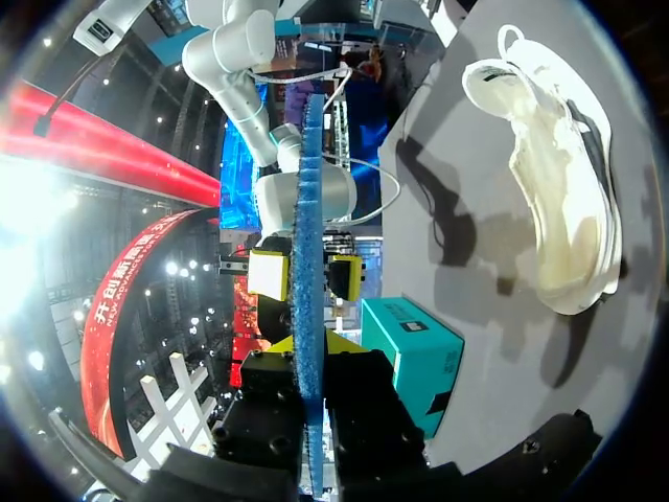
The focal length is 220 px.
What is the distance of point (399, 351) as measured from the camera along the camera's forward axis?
34.1 centimetres

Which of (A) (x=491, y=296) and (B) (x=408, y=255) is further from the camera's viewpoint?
(B) (x=408, y=255)

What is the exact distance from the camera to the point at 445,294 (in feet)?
1.43

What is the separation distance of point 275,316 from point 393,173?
2.409ft

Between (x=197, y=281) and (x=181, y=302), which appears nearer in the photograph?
(x=181, y=302)

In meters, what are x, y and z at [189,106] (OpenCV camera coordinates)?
(-3.588, -3.760, 4.011)

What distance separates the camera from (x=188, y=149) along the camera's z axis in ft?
14.35

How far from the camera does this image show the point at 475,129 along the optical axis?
0.29 m

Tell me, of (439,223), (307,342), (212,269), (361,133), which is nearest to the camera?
(307,342)

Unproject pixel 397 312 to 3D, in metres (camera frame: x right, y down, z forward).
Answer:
(0.187, 0.165, 0.555)

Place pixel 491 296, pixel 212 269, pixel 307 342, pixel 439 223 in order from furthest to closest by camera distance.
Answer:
1. pixel 212 269
2. pixel 439 223
3. pixel 491 296
4. pixel 307 342

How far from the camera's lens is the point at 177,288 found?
14.374ft

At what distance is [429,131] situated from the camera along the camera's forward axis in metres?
0.46

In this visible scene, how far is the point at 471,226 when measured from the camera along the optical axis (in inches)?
13.47

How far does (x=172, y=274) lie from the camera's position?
4263 millimetres

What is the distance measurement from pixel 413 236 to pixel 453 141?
1.043ft

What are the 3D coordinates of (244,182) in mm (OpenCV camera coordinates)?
(-933, -761, 2279)

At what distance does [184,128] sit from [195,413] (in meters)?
7.18

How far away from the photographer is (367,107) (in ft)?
7.76

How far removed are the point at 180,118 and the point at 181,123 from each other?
0.15 meters

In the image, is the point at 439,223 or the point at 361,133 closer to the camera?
the point at 439,223

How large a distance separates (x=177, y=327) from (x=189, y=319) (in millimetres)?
502

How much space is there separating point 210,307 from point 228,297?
2.202ft
